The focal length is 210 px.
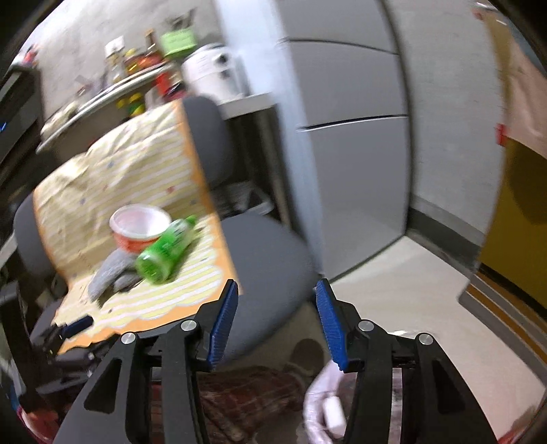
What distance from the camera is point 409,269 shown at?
790 millimetres

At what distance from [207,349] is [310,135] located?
57.9 cm

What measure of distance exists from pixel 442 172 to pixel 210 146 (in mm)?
910

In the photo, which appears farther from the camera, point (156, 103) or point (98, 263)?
point (156, 103)

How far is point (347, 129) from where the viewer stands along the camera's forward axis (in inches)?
22.39

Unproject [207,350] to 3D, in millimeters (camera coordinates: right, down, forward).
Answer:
(-24, 42, 63)

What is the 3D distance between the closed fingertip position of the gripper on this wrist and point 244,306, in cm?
15.7

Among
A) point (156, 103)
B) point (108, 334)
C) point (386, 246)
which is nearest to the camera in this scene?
point (108, 334)

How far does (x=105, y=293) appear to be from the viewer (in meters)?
0.34

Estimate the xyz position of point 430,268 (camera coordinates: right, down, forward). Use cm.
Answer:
(69.4, 16.1, 75.2)

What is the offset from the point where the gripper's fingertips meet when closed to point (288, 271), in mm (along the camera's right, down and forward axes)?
(17, 19, 173)

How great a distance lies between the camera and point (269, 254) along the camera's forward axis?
0.34 metres

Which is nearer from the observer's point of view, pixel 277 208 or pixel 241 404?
pixel 241 404

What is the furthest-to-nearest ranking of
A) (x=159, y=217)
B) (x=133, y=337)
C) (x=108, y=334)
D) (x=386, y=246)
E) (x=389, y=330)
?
(x=386, y=246), (x=389, y=330), (x=159, y=217), (x=108, y=334), (x=133, y=337)

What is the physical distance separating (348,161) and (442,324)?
682 mm

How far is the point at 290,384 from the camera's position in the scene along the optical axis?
1.336ft

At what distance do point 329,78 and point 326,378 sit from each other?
73.3 cm

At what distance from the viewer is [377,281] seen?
79.4 cm

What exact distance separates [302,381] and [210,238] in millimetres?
442

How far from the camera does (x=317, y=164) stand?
58.3 cm

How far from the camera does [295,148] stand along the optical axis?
0.63 m

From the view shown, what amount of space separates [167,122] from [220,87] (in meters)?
0.33

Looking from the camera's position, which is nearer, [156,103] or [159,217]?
[159,217]

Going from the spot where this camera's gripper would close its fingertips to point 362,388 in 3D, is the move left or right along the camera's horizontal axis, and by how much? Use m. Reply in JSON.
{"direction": "right", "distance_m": 0.023}

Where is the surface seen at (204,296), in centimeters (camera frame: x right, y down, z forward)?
(-10.8, 9.7, 29.9)

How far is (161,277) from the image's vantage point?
348 millimetres

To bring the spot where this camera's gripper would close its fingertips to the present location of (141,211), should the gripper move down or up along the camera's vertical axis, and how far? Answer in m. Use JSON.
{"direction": "up", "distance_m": 0.090}
